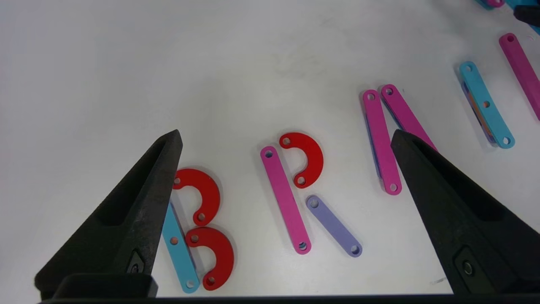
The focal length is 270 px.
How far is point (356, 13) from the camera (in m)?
0.36
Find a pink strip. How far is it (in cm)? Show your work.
Location: (268, 153)
Opposite edges: (266, 147), (305, 253)
Size in the image = √((305 − 266)² + (253 − 147)²) = 113 px
True size ≈ 13.0 cm
Depth = focal length × true size ÷ size in the image = 270 × 13.0 ÷ 113 = 31.1 cm
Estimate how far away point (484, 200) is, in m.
0.08
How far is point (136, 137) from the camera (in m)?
0.33
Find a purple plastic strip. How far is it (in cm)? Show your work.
Location: (342, 235)
Opposite edges: (308, 197), (359, 255)
Size in the image = √((359 − 308)² + (255 − 197)²) = 77 px
True size ≈ 9.1 cm
Depth = focal length × true size ÷ size in the image = 270 × 9.1 ÷ 77 = 31.9 cm
